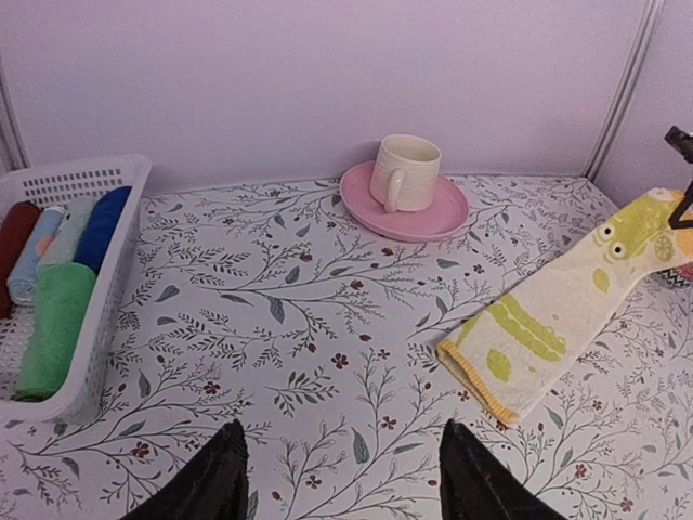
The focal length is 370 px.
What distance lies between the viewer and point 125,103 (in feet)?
1.41

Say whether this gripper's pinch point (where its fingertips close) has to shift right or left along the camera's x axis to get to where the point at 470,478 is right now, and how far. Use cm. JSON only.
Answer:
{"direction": "right", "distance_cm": 2.8}

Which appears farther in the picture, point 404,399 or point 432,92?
point 432,92

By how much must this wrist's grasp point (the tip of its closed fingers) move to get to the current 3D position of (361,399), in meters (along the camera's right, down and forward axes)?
(0.016, 0.083, 0.232)

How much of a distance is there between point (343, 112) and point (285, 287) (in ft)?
0.96

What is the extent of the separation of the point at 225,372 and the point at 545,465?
324mm

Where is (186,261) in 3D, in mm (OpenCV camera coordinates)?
(-194, 9, 430)

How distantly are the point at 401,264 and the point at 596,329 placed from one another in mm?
283

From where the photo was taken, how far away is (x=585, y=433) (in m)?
0.30

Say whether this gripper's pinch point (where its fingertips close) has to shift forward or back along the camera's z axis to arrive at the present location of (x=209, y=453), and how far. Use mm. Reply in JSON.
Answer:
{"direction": "back", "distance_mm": 21}

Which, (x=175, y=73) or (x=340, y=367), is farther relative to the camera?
(x=175, y=73)

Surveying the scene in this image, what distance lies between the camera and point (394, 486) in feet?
0.87

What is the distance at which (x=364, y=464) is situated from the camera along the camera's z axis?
28.0 centimetres

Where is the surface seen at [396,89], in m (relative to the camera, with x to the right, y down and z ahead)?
(0.084, -0.257, 0.534)

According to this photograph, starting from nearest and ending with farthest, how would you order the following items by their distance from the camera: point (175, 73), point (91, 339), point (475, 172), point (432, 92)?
point (91, 339) → point (175, 73) → point (432, 92) → point (475, 172)

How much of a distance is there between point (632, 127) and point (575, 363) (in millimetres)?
645

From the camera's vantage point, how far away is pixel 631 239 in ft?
1.35

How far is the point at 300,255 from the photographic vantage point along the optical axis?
459 millimetres

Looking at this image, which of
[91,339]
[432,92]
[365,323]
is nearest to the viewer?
[91,339]

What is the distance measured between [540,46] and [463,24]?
0.17 metres

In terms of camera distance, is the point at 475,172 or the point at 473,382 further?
the point at 475,172

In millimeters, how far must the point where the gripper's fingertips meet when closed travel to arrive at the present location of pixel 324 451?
225

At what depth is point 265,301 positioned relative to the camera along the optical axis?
15.74 inches

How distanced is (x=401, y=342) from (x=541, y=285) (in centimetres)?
23.0

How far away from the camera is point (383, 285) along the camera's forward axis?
17.19 inches

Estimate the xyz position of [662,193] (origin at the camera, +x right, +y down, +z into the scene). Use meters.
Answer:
(0.438, -0.084, 0.371)

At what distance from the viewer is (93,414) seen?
25.9 cm
